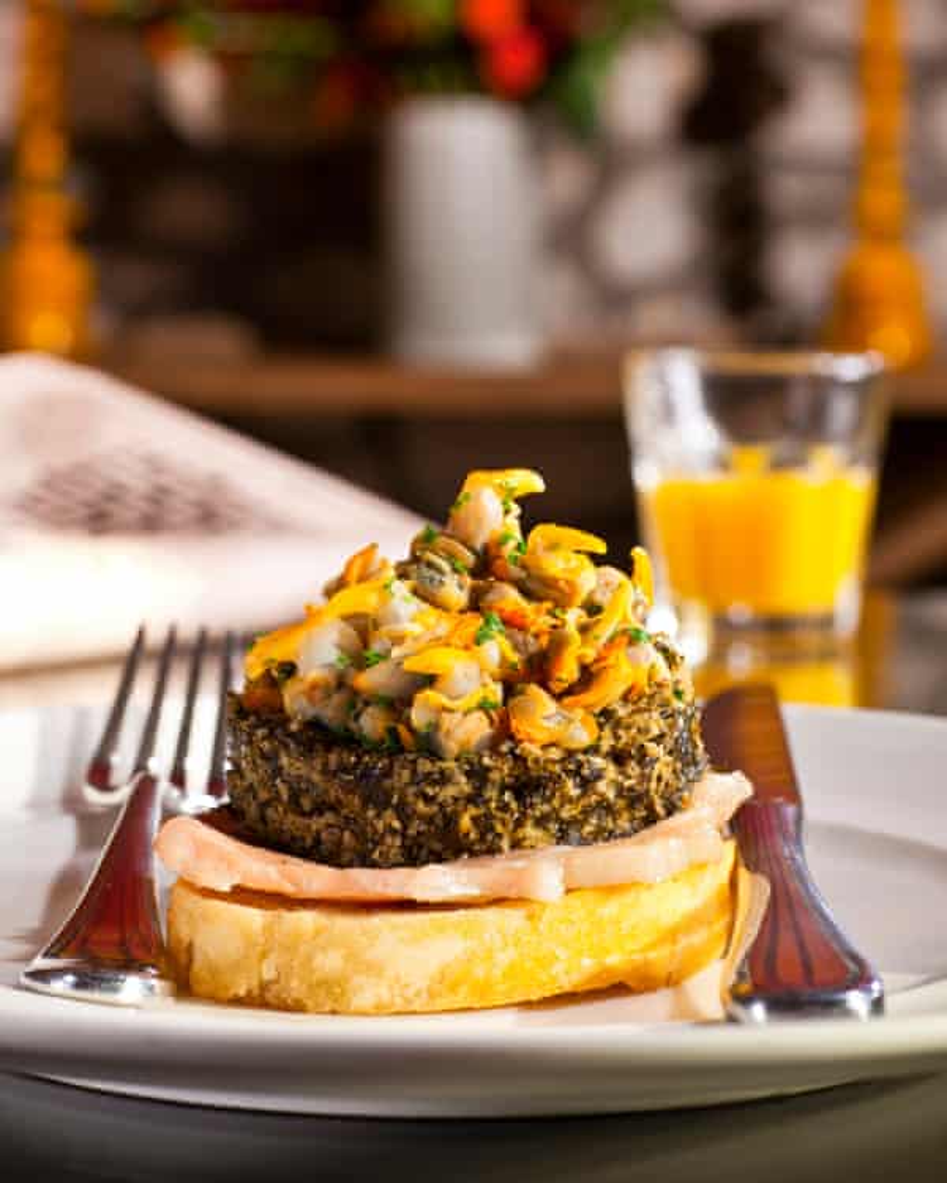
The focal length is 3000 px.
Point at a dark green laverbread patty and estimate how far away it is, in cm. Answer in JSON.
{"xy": [461, 792], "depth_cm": 51.3}
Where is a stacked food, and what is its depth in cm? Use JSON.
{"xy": [461, 787], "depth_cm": 51.3}
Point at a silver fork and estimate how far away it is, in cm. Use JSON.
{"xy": [125, 860], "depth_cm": 55.7}
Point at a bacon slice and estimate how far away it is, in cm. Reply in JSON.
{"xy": [463, 873], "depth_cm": 50.5}
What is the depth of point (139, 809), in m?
0.593
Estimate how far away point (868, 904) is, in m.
0.553
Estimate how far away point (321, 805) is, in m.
0.521
